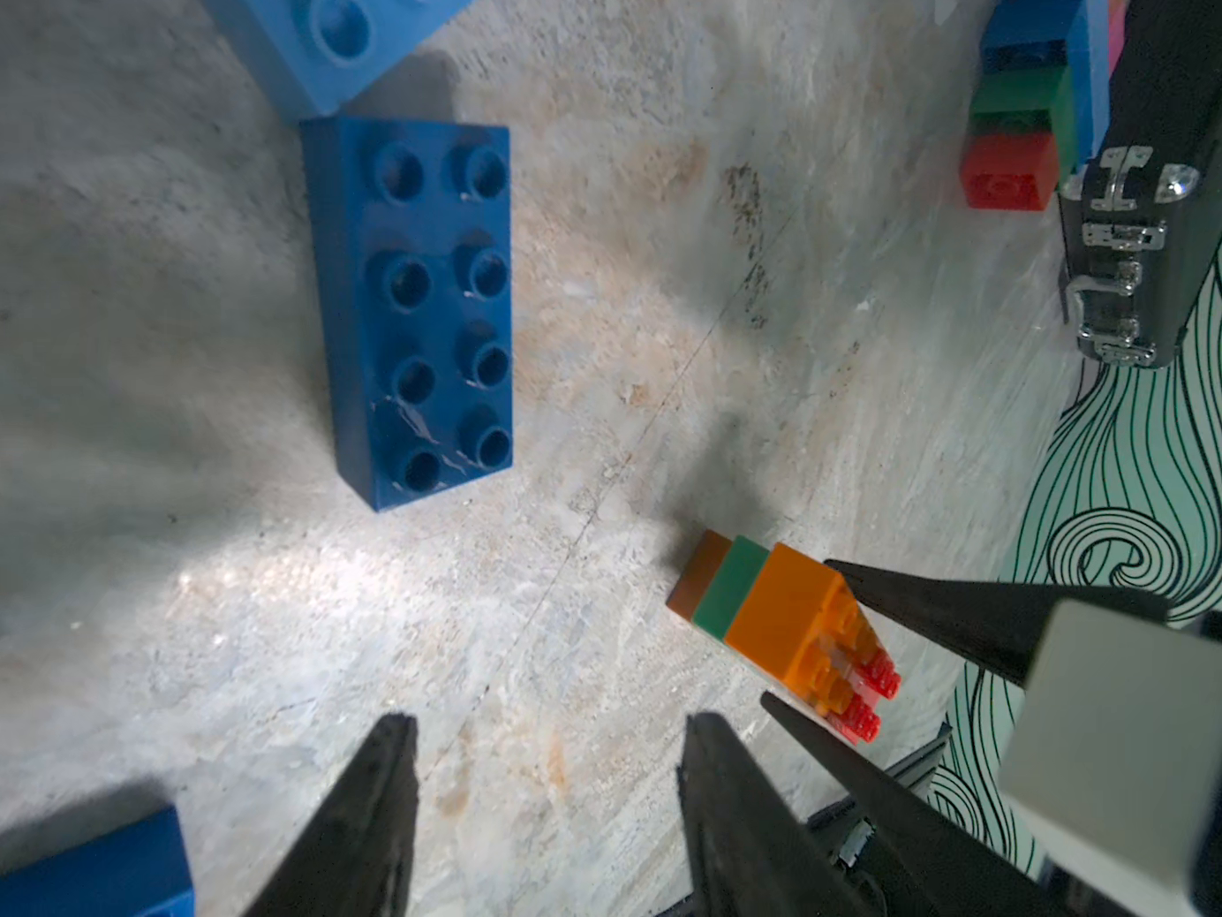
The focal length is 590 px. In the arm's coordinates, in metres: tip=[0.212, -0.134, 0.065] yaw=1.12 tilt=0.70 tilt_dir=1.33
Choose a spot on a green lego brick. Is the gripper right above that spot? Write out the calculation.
Green lego brick: at (727, 591)
Spot straight below the gripper: (390, 565)
Gap right in the picture ≈ 0.096 m
Gap up in the picture ≈ -0.036 m
Picture right, in the arm's axes = (cos(yaw), sin(yaw)) = (cos(1.12), sin(1.12)) = (0.436, 0.900)
Picture up, in the arm's axes = (-sin(yaw), cos(yaw)) = (-0.900, 0.436)
Move = gap right × picture right + gap up × picture up = 0.096 × (0.436, 0.900) + (-0.036) × (-0.900, 0.436) = (0.074, 0.071) m
Target = tip + move = (0.212, -0.134) + (0.074, 0.071) = (0.286, -0.063) m
Length of the move = √(0.074² + 0.071²) = 0.103 m
Lined up (within 0.02 m)? 0.103 ≥ 0.02, so no
